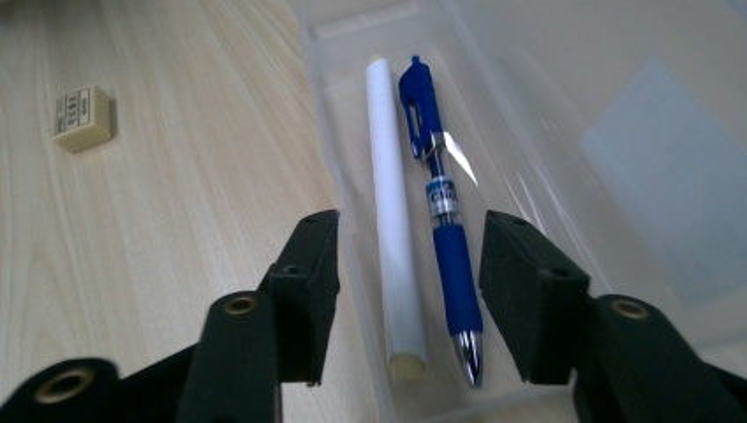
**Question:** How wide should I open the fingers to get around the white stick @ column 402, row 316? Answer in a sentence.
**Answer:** The width of the white stick @ column 402, row 316 is 1cm.

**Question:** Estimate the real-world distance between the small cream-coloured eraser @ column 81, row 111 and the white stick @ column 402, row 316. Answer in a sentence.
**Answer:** Measured point to point, the small cream-coloured eraser @ column 81, row 111 and the white stick @ column 402, row 316 are 19cm apart.

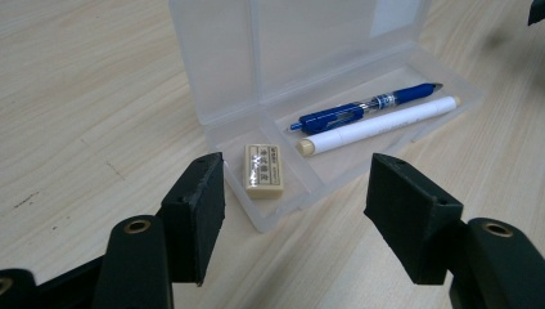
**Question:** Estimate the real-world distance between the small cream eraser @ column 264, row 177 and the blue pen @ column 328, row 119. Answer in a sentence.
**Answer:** Measured point to point, the small cream eraser @ column 264, row 177 and the blue pen @ column 328, row 119 are 7cm apart.

